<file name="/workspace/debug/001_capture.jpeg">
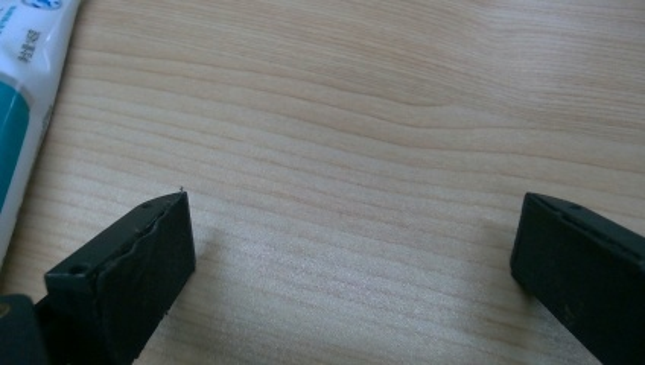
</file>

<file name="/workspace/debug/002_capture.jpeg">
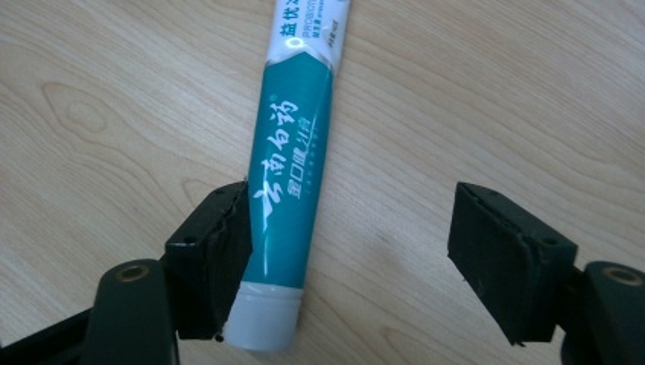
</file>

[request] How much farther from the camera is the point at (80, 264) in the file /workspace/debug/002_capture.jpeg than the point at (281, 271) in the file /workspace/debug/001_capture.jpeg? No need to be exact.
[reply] 6 centimeters.
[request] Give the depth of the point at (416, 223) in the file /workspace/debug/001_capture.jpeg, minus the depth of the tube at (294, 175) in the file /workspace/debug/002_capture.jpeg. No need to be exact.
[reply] -4 centimeters.
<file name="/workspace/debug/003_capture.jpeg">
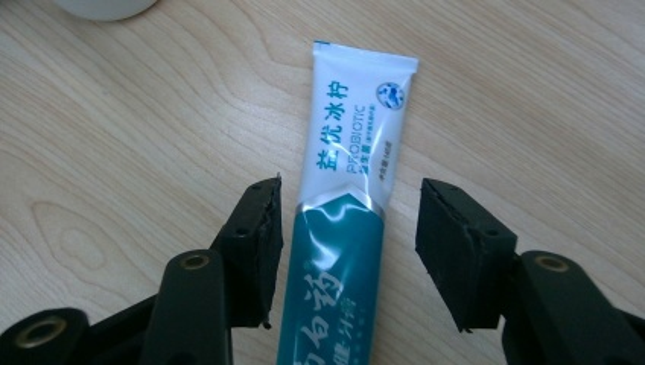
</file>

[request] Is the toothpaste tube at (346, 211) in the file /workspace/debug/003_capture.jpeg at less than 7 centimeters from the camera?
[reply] No.
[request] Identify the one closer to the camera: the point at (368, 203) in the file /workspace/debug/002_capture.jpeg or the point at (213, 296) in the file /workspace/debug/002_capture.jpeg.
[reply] The point at (213, 296) in the file /workspace/debug/002_capture.jpeg.
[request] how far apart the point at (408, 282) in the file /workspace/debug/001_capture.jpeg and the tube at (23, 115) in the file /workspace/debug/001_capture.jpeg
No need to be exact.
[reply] 13 centimeters.
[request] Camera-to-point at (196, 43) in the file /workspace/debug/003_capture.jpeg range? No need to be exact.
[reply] 16 centimeters.
